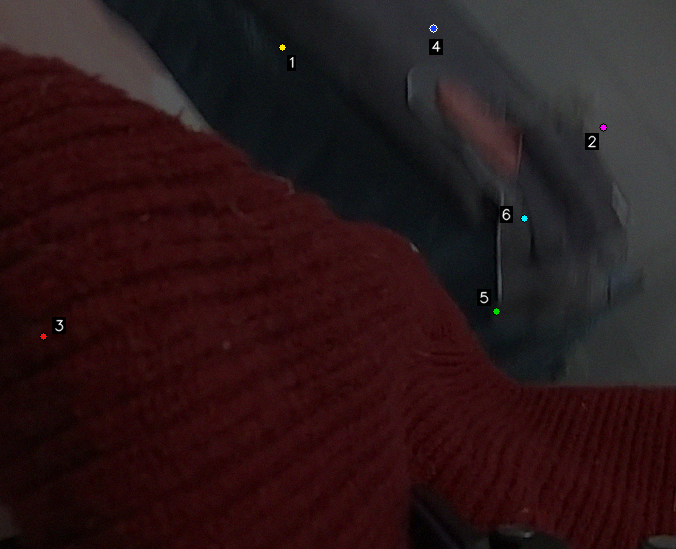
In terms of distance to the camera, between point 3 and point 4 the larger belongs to point 4.
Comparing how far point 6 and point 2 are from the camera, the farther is point 2.
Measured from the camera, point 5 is 92.9 cm away.
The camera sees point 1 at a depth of 95.3 cm.
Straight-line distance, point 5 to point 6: 13.6 cm.
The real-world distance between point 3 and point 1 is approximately 93.9 cm.
